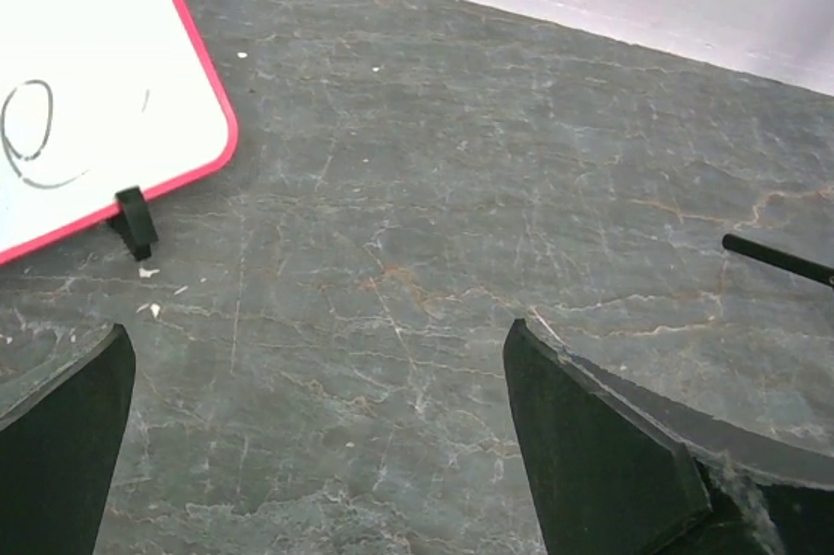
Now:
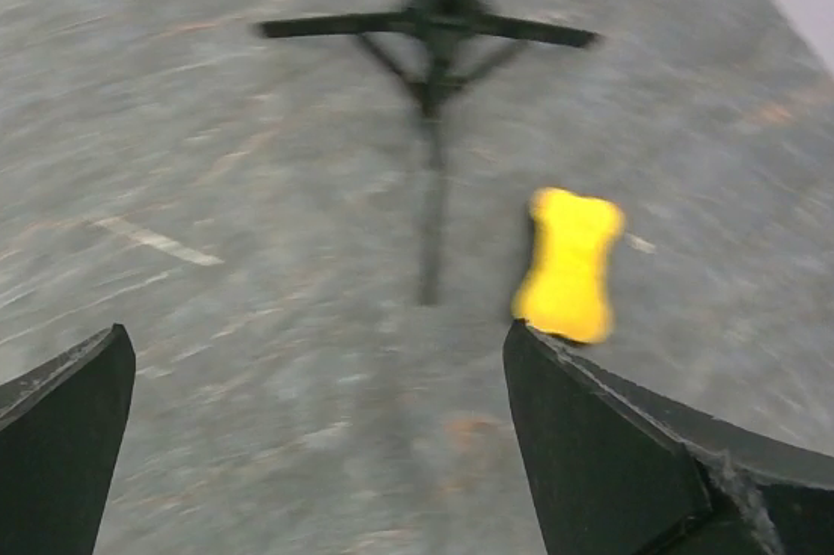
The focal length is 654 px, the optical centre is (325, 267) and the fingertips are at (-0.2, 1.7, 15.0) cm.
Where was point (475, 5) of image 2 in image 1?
out of view
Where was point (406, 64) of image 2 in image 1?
out of view
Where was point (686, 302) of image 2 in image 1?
out of view
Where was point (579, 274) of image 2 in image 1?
out of view
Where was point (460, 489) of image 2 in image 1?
out of view
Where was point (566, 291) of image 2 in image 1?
out of view
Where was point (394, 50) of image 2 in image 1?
out of view
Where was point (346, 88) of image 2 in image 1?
[790, 328]
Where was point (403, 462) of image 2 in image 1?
out of view
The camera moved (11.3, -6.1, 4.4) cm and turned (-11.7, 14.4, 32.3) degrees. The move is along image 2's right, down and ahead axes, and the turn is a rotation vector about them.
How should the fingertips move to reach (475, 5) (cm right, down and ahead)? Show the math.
Same point in image 1: out of view, so can't triangulate
Depth ≈ 27.9 cm
Right of the camera = (x - centre x) · depth / focal length = (475 - 325) · 27.9 / 654 = 6.4 cm
Down from the camera = (y - centre y) · depth / focal length = (5 - 267) · 27.9 / 654 = -11.2 cm
From the fingertips = (right, down, depth) - fingertips = (6.4, -11.2, 27.9) - (-0.2, 1.7, 15.0) = (6.6, -12.9, 12.9) cm
Between the fingers? no
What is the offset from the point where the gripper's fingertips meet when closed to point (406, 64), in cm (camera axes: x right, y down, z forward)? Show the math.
Same point in image 1: out of view, so can't triangulate
Depth ≈ 33.7 cm
Right of the camera = (x - centre x) · depth / focal length = (406 - 325) · 33.7 / 654 = 4.2 cm
Down from the camera = (y - centre y) · depth / focal length = (64 - 267) · 33.7 / 654 = -10.5 cm
From the fingertips = (right, down, depth) - fingertips = (4.2, -10.5, 33.7) - (-0.2, 1.7, 15.0) = (4.4, -12.2, 18.7) cm
Between the fingers? no
